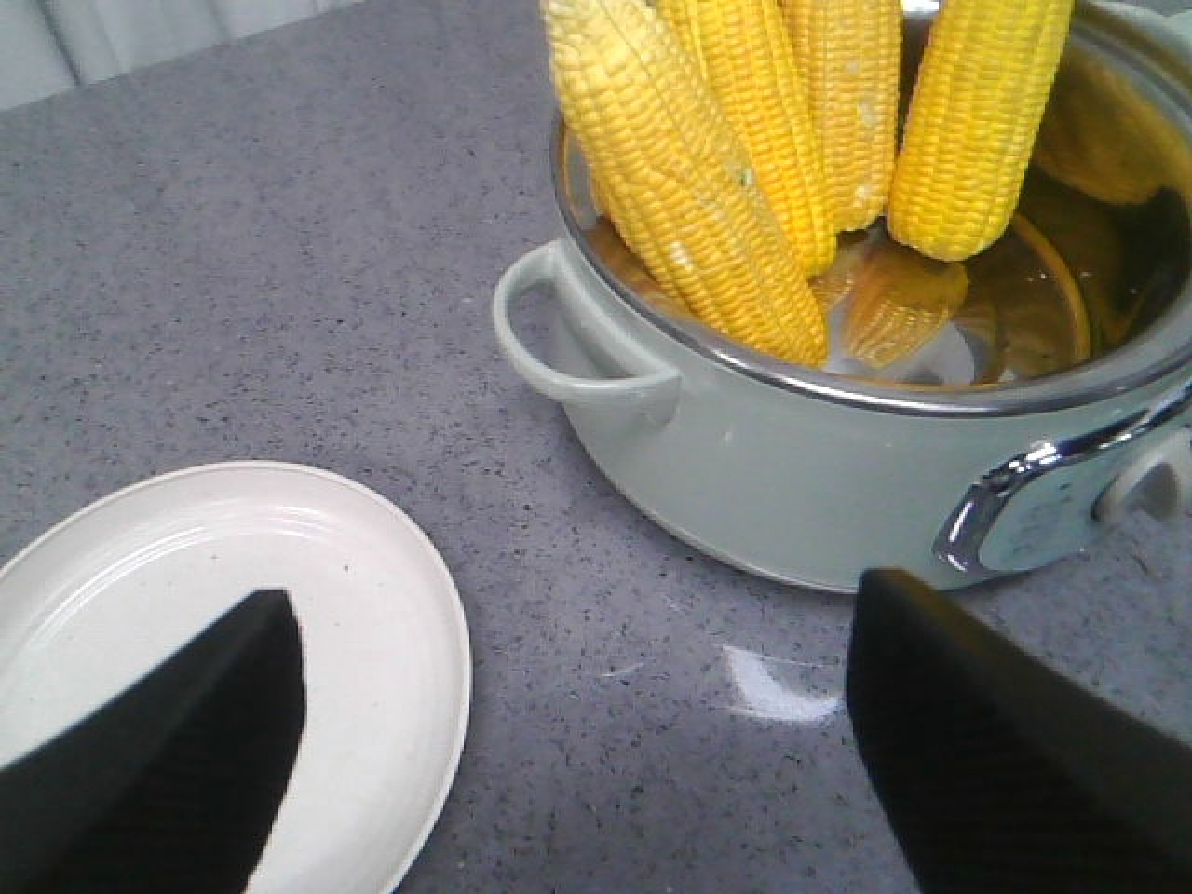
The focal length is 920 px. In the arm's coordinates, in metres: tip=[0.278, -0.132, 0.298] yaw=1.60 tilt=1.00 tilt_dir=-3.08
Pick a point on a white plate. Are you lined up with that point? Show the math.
White plate: pixel (108, 591)
Spot straight below the gripper: below the picture
Offset right in the picture ~ -0.187 m
Offset up in the picture ~ 0.108 m
Picture right, in the arm's axes = (cos(yaw), sin(yaw)) = (cos(1.60), sin(1.60)) = (-0.029, 1.000)
Picture up, in the arm's axes = (-sin(yaw), cos(yaw)) = (-1.000, -0.029)
Move = offset right * picture right + offset up * picture up = -0.187 * (-0.029, 1.000) + 0.108 * (-1.000, -0.029) = (-0.103, -0.190) m
Goal = tip + move = (0.278, -0.132) + (-0.103, -0.190) = (0.175, -0.322) m
Distance to move = sqrt((-0.103)**2 + (-0.190)**2) = 0.216 m
Lined up (within 0.02 m)? 0.216 >= 0.02, so no
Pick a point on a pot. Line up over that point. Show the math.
Pot: pixel (805, 475)
Spot straight below the gripper: below the picture
Offset right in the picture ~ 0.069 m
Offset up in the picture ~ 0.104 m
Picture right, in the arm's axes = (cos(yaw), sin(yaw)) = (cos(1.60), sin(1.60)) = (-0.029, 1.000)
Picture up, in the arm's axes = (-sin(yaw), cos(yaw)) = (-1.000, -0.029)
Move = offset right * picture right + offset up * picture up = 0.069 * (-0.029, 1.000) + 0.104 * (-1.000, -0.029) = (-0.106, 0.066) m
Goal = tip + move = (0.278, -0.132) + (-0.106, 0.066) = (0.172, -0.066) m
Distance to move = sqrt((-0.106)**2 + 0.066**2) = 0.125 m
Lined up already (within 0.02 m)? 0.125 >= 0.02, so no
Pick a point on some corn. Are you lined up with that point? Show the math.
Corn: pixel (991, 56)
Spot straight below the gripper: below the picture
Offset right in the picture ~ 0.151 m
Offset up in the picture ~ 0.256 m
Picture right, in the arm's axes = (cos(yaw), sin(yaw)) = (cos(1.60), sin(1.60)) = (-0.029, 1.000)
Picture up, in the arm's axes = (-sin(yaw), cos(yaw)) = (-1.000, -0.029)
Move = offset right * picture right + offset up * picture up = 0.151 * (-0.029, 1.000) + 0.256 * (-1.000, -0.029) = (-0.260, 0.144) m
Goal = tip + move = (0.278, -0.132) + (-0.260, 0.144) = (0.018, 0.012) m
Distance to move = sqrt((-0.260)**2 + 0.144**2) = 0.297 m
Lined up (within 0.02 m)? 0.297 >= 0.02, so no
